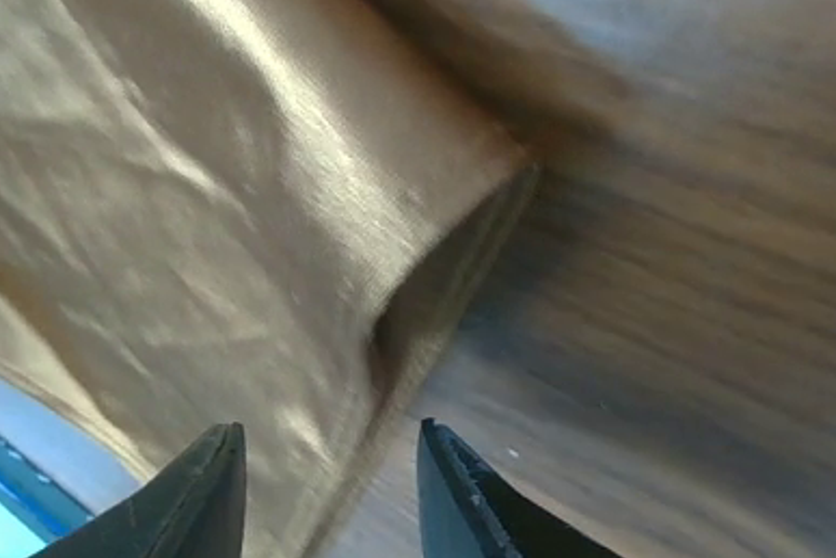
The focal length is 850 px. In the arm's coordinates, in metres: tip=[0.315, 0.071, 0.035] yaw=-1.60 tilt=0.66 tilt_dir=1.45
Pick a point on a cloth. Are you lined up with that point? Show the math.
Cloth: pixel (72, 85)
Spot straight below the gripper: (394, 373)
Offset right in the picture: about -0.086 m
Offset up in the picture: about 0.028 m
Picture right, in the arm's axes = (cos(yaw), sin(yaw)) = (cos(-1.60), sin(-1.60)) = (-0.029, -1.000)
Picture up, in the arm's axes = (-sin(yaw), cos(yaw)) = (1.000, -0.029)
Move = offset right * picture right + offset up * picture up = -0.086 * (-0.029, -1.000) + 0.028 * (1.000, -0.029) = (0.030, 0.085) m
New position = tip + move = (0.315, 0.071) + (0.030, 0.085) = (0.345, 0.156) m
Distance to move = sqrt(0.030^2 + 0.085^2) = 0.090 m
Lined up (within 0.02 m)? 0.090 >= 0.02, so no
